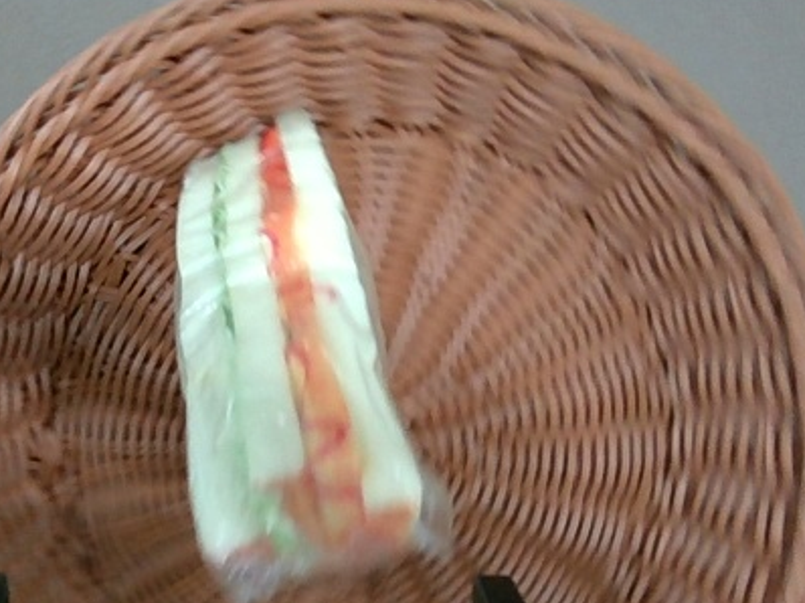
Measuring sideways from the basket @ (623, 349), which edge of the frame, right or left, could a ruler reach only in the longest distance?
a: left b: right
a
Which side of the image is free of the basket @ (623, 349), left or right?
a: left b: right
a
